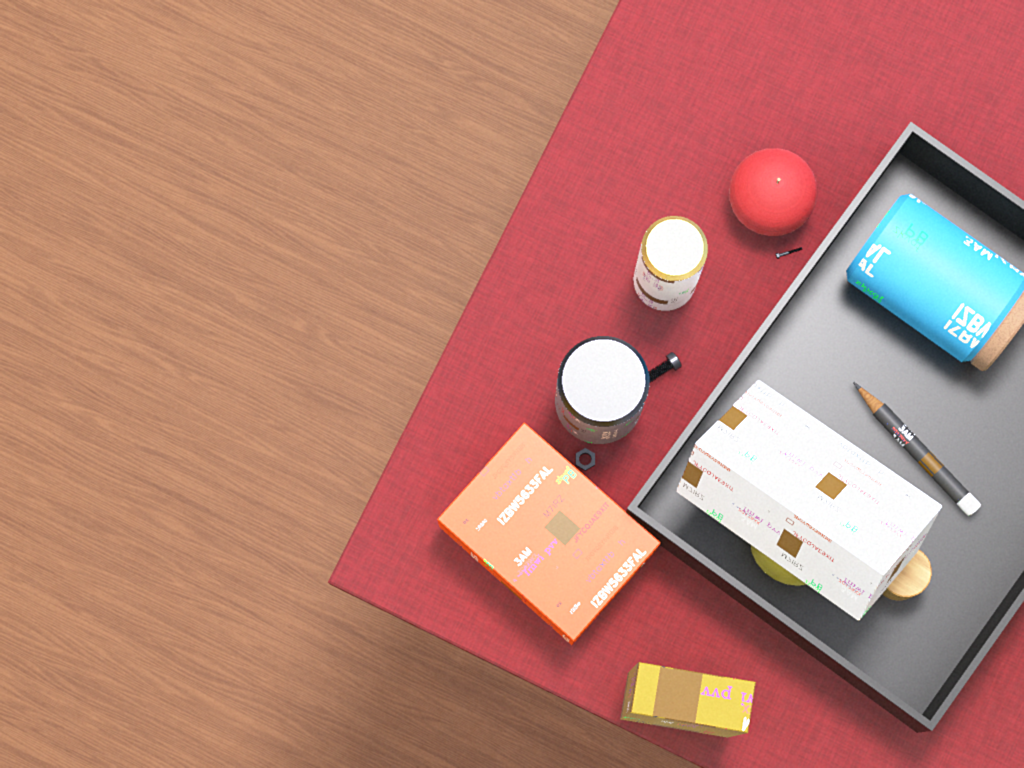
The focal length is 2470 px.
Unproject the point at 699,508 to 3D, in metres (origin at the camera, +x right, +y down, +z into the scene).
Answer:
(0.157, 0.104, 2.071)

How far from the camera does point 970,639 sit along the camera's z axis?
205.4cm

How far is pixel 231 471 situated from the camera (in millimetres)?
2807

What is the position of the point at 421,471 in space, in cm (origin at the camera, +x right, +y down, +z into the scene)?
(-7.6, 7.4, 207.9)

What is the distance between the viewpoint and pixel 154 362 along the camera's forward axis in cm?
282.7

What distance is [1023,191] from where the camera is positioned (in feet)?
6.948

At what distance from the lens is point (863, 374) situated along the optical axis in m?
2.089

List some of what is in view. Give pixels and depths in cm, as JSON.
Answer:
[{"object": "marker", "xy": [920, 453], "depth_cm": 206.4}, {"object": "can", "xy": [601, 389], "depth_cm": 197.9}]

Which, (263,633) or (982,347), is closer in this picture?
(982,347)

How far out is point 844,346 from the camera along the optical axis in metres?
2.093

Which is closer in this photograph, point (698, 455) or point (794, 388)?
point (698, 455)

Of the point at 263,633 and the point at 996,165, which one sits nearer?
the point at 996,165

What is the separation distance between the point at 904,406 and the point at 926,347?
54 millimetres

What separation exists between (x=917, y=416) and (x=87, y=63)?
1224mm

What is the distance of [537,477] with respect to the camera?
79.31 inches

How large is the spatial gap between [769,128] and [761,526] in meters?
0.382

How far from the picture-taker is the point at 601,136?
2.126 m

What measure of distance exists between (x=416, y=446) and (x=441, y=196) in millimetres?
821
